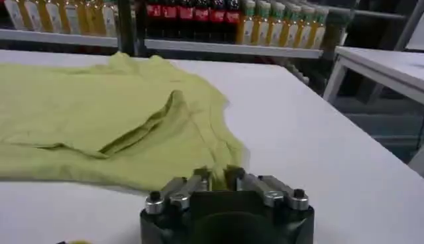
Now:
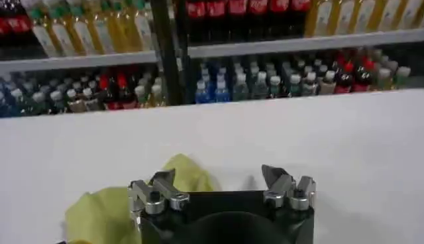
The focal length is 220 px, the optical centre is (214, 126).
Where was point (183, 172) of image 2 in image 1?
[124, 77]
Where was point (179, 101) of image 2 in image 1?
hidden
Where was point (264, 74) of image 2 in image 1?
hidden
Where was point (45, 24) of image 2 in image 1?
[17, 0]
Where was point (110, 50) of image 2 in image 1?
[76, 32]
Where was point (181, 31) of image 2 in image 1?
[140, 25]
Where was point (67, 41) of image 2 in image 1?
[36, 17]
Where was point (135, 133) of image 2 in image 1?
[97, 64]
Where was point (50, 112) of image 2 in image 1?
hidden
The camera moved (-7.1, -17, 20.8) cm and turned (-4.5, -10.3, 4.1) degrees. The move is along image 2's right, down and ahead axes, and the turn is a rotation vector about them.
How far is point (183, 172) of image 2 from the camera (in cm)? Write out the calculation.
Match in image 1: (124, 77)
Lens distortion: small
With the camera's turn undone = (124, 77) rotated by (4.5, 10.3, -4.1) degrees = (163, 67)
Shift in y = 67 - 172 = -105 px
Pixels from centre = 67 - 126 = -59 px
Depth = (focal length * move down - pixels from centre * move ahead) / shift = (220 * (-17) - (-59) * 20.8) / (-105) = (-3740 - (-1227.2)) / (-105) = -2512.8 / (-105) = 23.9 cm
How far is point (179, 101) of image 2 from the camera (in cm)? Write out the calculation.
Match in image 1: hidden, so can't triangulate
Depth ≈ 80.7 cm
